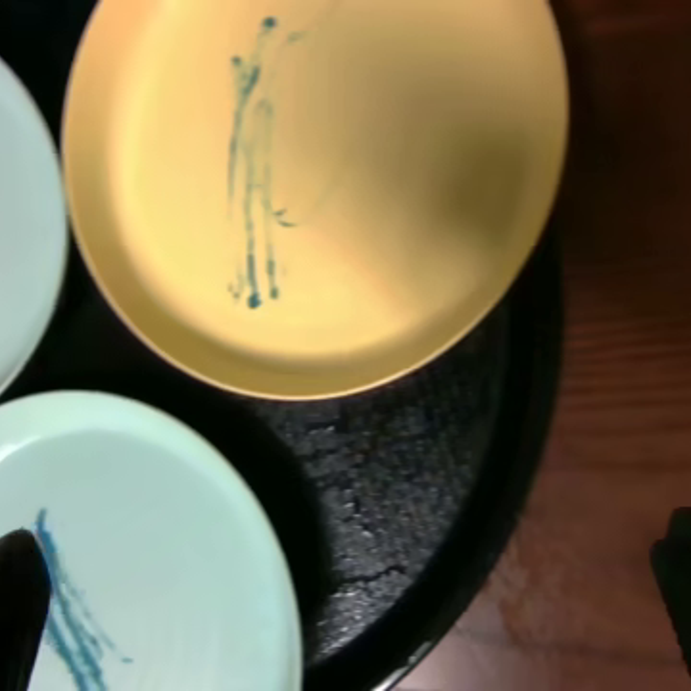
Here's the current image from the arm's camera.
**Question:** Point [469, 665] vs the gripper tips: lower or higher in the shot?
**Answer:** Lower.

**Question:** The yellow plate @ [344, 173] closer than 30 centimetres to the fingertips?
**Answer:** Yes.

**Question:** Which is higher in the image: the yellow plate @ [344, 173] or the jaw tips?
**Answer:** The yellow plate @ [344, 173].

